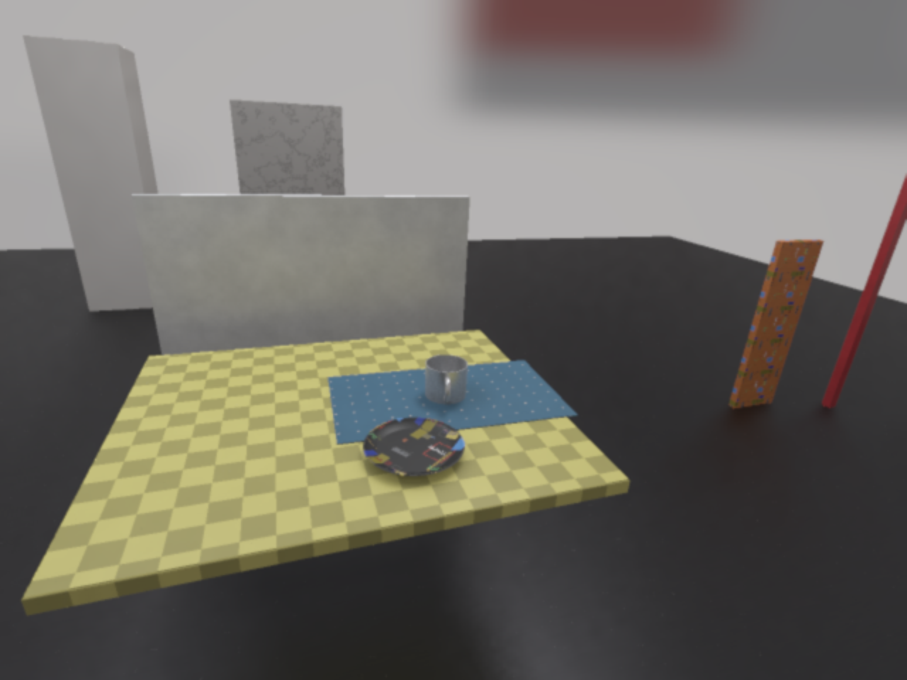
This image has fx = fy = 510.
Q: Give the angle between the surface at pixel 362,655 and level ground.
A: 0°
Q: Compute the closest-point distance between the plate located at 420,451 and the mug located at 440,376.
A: 5.5 centimetres
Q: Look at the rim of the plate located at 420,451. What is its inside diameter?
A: 16.2 centimetres
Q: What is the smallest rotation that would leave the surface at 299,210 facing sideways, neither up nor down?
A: 0°
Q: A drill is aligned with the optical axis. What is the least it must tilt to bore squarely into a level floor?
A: 68°
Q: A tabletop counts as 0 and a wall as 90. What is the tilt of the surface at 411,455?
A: 0°
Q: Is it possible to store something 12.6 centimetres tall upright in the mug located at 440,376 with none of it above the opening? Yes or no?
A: No
